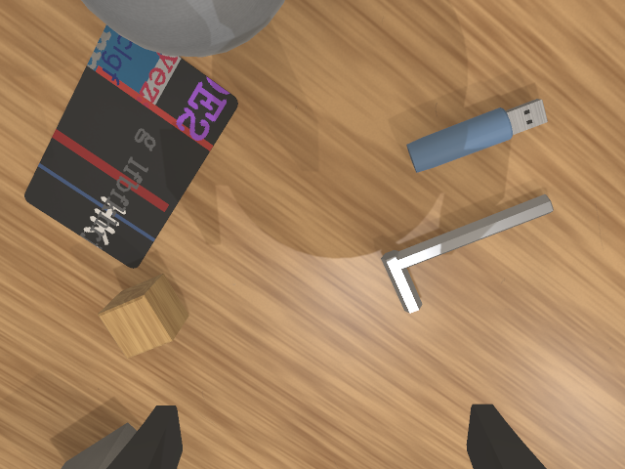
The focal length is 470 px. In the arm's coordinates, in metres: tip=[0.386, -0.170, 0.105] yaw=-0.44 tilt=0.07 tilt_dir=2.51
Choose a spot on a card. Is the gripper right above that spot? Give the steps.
Card: at (128, 146)
Spot straight below the gripper: (332, 307)
Gap right in the picture ≈ -0.079 m
Gap up in the picture ≈ 0.069 m
Picture right, in the arm's axes = (cos(yaw), sin(yaw)) = (cos(-0.44), sin(-0.44)) = (0.905, -0.426)
Picture up, in the arm's axes = (-sin(yaw), cos(yaw)) = (0.426, 0.905)
Move = gap right * picture right + gap up * picture up = -0.079 * (0.905, -0.426) + 0.069 * (0.426, 0.905) = (-0.042, 0.096) m
New position = tip + move = (0.386, -0.170) + (-0.042, 0.096) = (0.344, -0.074) m
Length of the move = sqrt((-0.042)^2 + 0.096^2) = 0.105 m
Lined up (within 0.02 m)? 0.105 >= 0.02, so no
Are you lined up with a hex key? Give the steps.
Hex key: at (454, 241)
Spot straight below the gripper: (332, 307)
Gap right in the picture ≈ 0.046 m
Gap up in the picture ≈ 0.033 m
Picture right, in the arm's axes = (cos(yaw), sin(yaw)) = (cos(-0.44), sin(-0.44)) = (0.905, -0.426)
Picture up, in the arm's axes = (-sin(yaw), cos(yaw)) = (0.426, 0.905)
Move = gap right * picture right + gap up * picture up = 0.046 * (0.905, -0.426) + 0.033 * (0.426, 0.905) = (0.056, 0.010) m
New position = tip + move = (0.386, -0.170) + (0.056, 0.010) = (0.442, -0.160) m
Length of the move = sqrt(0.056^2 + 0.010^2) = 0.057 m
Lined up (within 0.02 m)? 0.057 >= 0.02, so no
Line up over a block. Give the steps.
Block: at (145, 316)
Spot straight below the gripper: (332, 307)
Gap right in the picture ≈ -0.072 m
Gap up in the picture ≈ 0.006 m
Picture right, in the arm's axes = (cos(yaw), sin(yaw)) = (cos(-0.44), sin(-0.44)) = (0.905, -0.426)
Picture up, in the arm's axes = (-sin(yaw), cos(yaw)) = (0.426, 0.905)
Move = gap right * picture right + gap up * picture up = -0.072 * (0.905, -0.426) + 0.006 * (0.426, 0.905) = (-0.063, 0.036) m
New position = tip + move = (0.386, -0.170) + (-0.063, 0.036) = (0.323, -0.134) m
Length of the move = sqrt((-0.063)^2 + 0.036^2) = 0.073 m
Lined up before moving (within 0.02 m)? 0.073 >= 0.02, so no
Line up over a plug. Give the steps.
Plug: at (475, 135)
Spot straight below the gripper: (332, 307)
Gap right in the picture ≈ 0.050 m
Gap up in the picture ≈ 0.073 m
Picture right, in the arm's axes = (cos(yaw), sin(yaw)) = (cos(-0.44), sin(-0.44)) = (0.905, -0.426)
Picture up, in the arm's axes = (-sin(yaw), cos(yaw)) = (0.426, 0.905)
Move = gap right * picture right + gap up * picture up = 0.050 * (0.905, -0.426) + 0.073 * (0.426, 0.905) = (0.076, 0.045) m
New position = tip + move = (0.386, -0.170) + (0.076, 0.045) = (0.462, -0.125) m
Length of the move = sqrt(0.076^2 + 0.045^2) = 0.088 m
Lined up before moving (within 0.02 m)? 0.088 >= 0.02, so no
